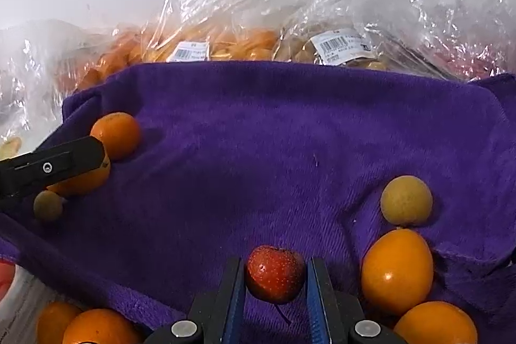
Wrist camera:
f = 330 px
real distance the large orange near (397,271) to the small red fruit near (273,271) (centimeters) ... 5.0
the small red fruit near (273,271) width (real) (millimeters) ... 21
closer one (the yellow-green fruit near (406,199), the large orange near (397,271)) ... large orange
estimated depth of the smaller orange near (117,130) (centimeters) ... 22.5
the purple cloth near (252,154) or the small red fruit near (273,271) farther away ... purple cloth
